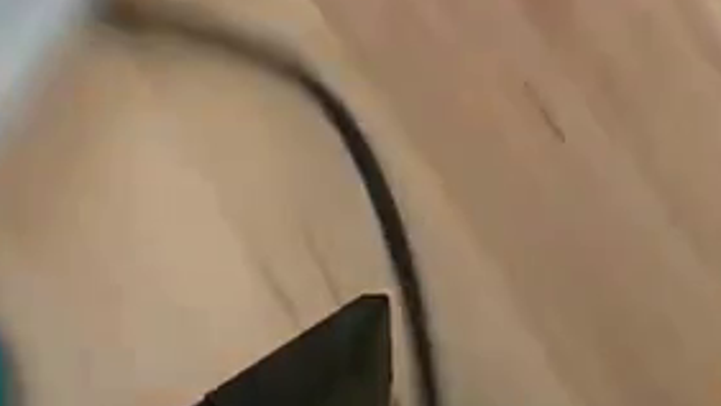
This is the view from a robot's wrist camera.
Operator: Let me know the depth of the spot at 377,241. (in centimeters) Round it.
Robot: 19
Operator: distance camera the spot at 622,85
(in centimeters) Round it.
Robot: 20
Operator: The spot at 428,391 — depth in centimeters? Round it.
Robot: 18
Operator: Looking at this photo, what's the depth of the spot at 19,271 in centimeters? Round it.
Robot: 19
